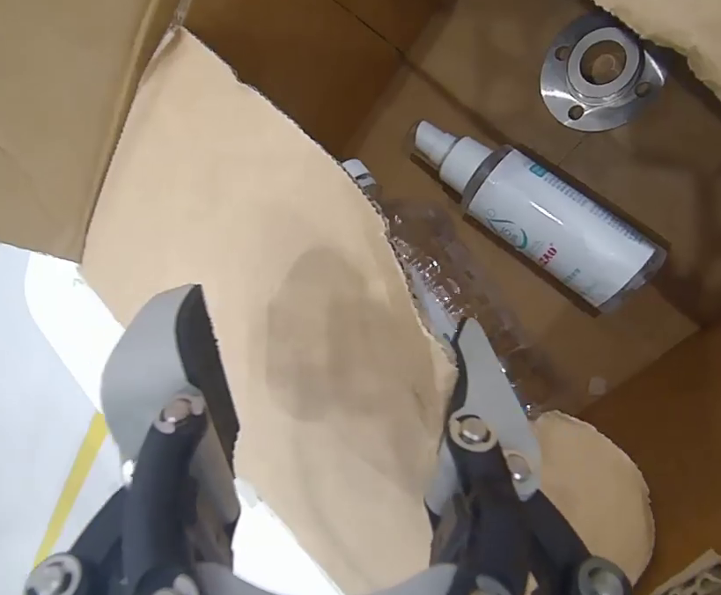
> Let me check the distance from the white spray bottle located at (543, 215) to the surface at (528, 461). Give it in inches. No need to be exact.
7 inches
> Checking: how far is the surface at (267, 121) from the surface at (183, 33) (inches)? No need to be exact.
2 inches
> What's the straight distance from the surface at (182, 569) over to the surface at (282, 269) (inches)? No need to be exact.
4 inches
